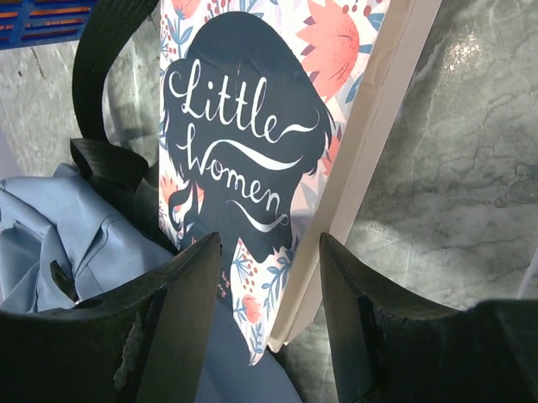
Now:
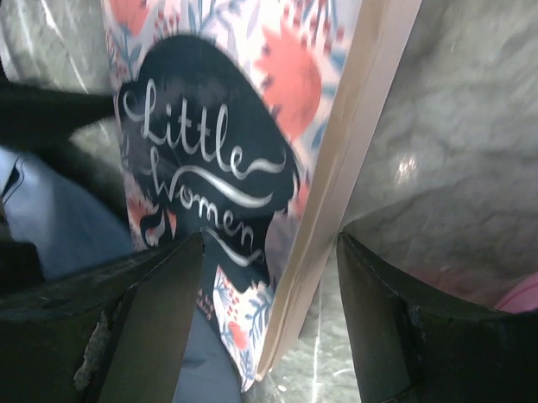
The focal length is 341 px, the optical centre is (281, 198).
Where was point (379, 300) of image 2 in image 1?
on the gripper
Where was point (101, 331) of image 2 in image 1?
on the gripper
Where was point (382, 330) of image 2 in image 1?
on the gripper
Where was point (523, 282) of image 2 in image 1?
out of view
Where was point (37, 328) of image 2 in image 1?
on the gripper
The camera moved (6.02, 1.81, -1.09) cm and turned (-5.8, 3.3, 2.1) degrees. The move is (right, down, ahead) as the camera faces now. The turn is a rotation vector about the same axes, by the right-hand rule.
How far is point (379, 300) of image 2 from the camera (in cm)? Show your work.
Same point in image 1: it moves with the camera, so can't triangulate
Depth by eye: about 8.4 cm
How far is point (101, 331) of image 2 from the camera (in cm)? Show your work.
Same point in image 1: it moves with the camera, so can't triangulate
Depth by eye: about 6.7 cm
